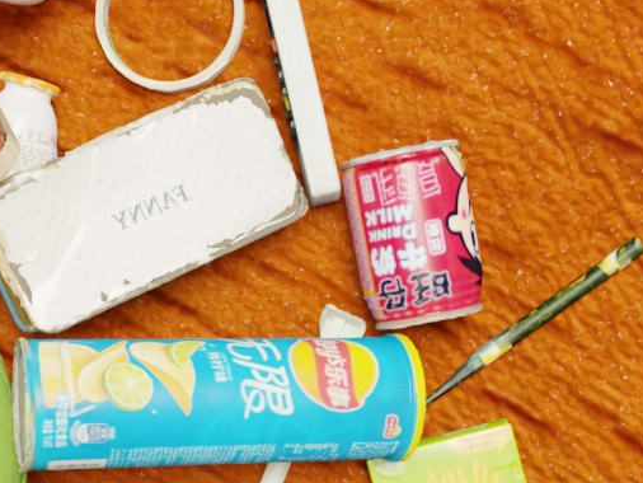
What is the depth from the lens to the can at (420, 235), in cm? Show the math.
Edges: (397, 149), (431, 322)
Physical span across the line of sight ≈ 9.7 cm
Span in the image = √((431 − 397)² + (322 − 149)²) = 176 px
Focal length ≈ 1170 px
Depth = focal length × physical span / span in the image = 1170 × 9.7 / 176 = 64.5 cm
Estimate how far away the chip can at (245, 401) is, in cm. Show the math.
Edges: (13, 406), (425, 398)
Physical span across the line of sight ≈ 21.8 cm
Span in the image = √((425 − 13)² + (406 − 398)²) = 412 px
Depth = focal length × physical span / span in the image = 1170 × 21.8 / 412 = 61.9 cm
